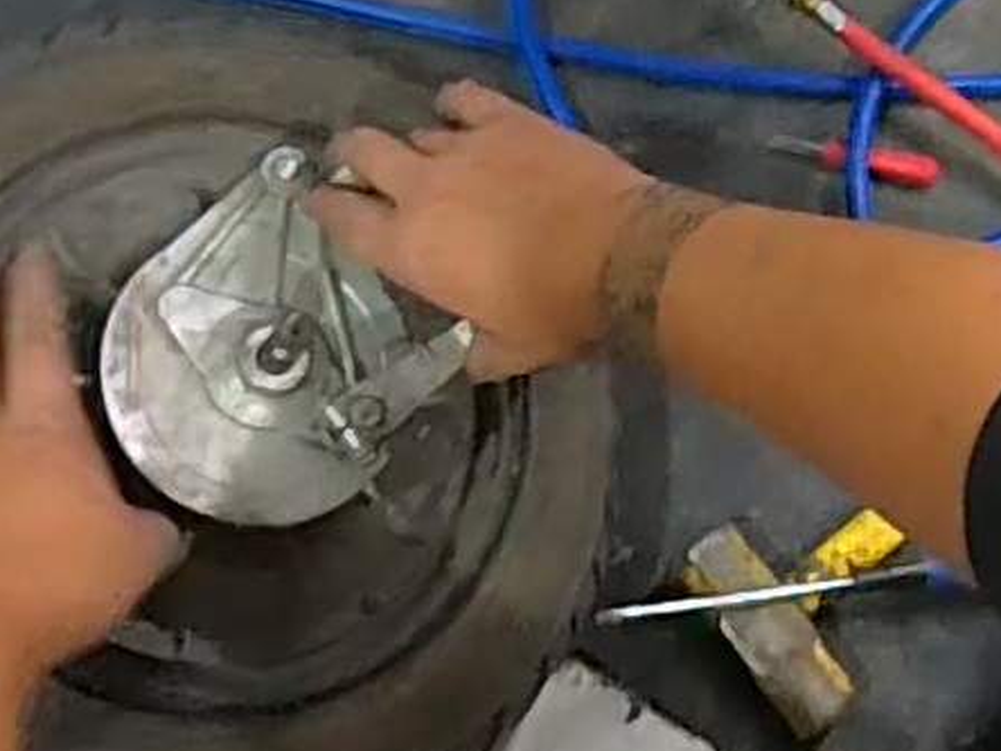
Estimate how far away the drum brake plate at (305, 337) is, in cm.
56.6
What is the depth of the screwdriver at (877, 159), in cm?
78.3
